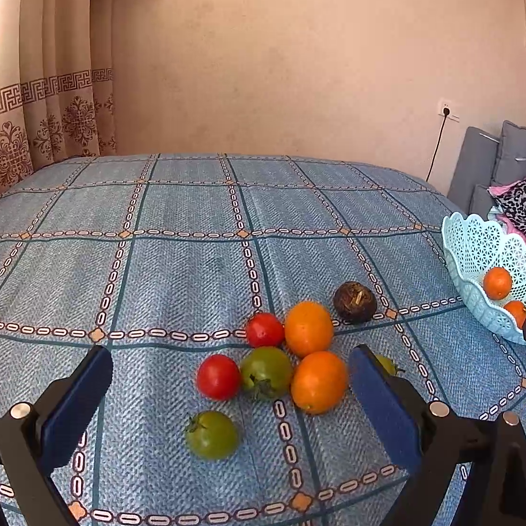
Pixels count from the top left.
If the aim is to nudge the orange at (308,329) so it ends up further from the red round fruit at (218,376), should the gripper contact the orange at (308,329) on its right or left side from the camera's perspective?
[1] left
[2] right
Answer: [1]
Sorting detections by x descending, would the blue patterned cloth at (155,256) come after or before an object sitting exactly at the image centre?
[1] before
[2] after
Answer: [2]
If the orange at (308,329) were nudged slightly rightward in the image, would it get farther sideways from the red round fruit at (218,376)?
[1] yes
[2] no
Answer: [1]
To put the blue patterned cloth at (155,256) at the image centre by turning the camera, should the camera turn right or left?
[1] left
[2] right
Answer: [1]
